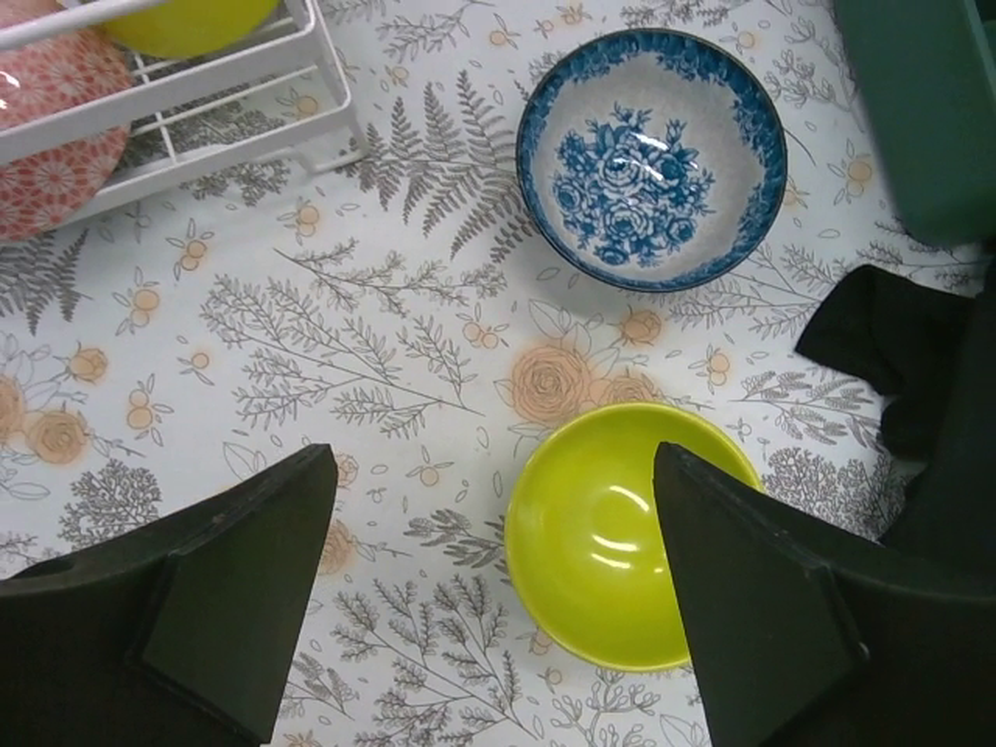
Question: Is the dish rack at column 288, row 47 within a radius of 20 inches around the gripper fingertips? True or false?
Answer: true

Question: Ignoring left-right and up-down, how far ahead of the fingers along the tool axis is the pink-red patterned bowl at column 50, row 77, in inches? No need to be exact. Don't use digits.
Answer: six inches

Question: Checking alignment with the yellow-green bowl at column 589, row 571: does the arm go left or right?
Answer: right

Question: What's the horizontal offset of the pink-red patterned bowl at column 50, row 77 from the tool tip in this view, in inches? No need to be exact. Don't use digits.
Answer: left: seven inches

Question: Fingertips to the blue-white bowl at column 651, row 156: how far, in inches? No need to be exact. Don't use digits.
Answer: nine inches

